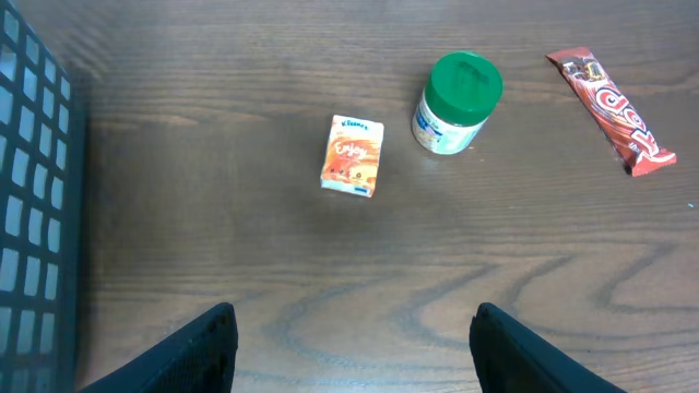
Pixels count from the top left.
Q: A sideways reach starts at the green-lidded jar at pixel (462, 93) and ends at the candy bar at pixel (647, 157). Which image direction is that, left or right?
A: Right
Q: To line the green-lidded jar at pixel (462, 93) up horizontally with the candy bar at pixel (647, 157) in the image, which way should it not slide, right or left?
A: Left
